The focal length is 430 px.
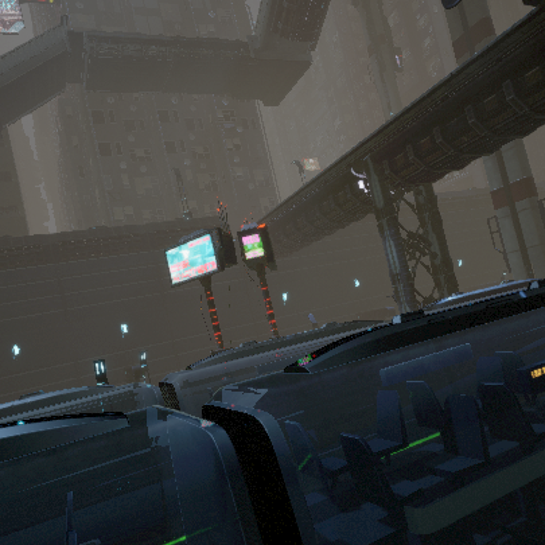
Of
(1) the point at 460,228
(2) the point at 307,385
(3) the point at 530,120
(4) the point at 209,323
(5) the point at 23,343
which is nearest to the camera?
(2) the point at 307,385

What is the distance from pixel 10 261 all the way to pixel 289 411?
70.3 feet

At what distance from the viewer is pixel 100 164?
121ft

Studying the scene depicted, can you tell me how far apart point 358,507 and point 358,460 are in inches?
50.5

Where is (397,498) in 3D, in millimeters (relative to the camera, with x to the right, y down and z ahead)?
(1210, 2215, 4142)

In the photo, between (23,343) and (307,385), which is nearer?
(307,385)

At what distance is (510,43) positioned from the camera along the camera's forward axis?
46.1 ft

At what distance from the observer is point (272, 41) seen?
35.0m

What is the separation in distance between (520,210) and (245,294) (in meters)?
16.9

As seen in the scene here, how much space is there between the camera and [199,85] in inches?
1454

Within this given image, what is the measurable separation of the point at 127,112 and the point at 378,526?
4340 centimetres

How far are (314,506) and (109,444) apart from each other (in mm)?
6853

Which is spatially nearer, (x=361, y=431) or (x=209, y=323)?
(x=361, y=431)

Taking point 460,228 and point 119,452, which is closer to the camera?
point 119,452

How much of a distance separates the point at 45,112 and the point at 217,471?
87482mm

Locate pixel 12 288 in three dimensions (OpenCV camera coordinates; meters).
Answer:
(-14.97, 0.95, 23.56)

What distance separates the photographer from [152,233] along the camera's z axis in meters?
28.5

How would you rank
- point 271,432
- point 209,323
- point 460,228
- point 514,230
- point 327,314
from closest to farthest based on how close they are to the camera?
point 271,432 → point 514,230 → point 209,323 → point 327,314 → point 460,228

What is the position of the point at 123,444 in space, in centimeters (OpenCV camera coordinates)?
(-907, 1046, 2457)

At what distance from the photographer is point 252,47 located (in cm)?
3483

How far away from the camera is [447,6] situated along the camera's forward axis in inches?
514

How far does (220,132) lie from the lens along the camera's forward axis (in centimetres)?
4342

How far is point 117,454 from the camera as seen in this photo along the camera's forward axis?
8.88 m
